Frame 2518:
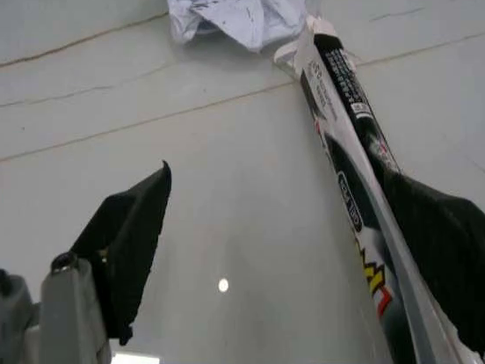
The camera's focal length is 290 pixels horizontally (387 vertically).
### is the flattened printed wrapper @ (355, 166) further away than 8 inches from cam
no

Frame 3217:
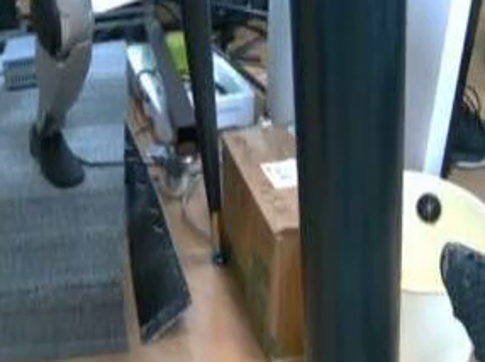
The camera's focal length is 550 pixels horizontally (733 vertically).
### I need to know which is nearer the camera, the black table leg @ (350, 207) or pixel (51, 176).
the black table leg @ (350, 207)

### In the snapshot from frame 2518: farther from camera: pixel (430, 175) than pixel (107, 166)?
no

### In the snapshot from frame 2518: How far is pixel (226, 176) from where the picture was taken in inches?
6.9 inches

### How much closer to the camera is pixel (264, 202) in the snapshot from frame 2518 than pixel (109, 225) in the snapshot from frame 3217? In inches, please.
33.9 inches

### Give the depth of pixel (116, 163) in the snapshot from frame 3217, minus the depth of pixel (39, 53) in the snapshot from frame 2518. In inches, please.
36.9 inches

